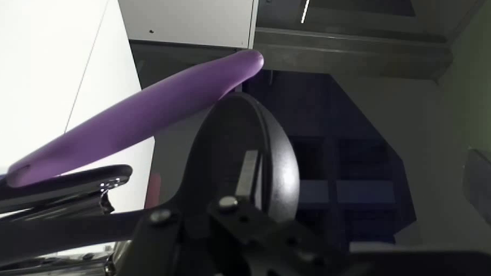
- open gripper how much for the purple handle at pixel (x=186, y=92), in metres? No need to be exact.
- 0.02 metres.
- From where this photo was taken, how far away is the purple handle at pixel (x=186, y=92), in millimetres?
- 189 millimetres.
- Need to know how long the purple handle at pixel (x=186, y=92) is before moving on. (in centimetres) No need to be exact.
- 13 centimetres.
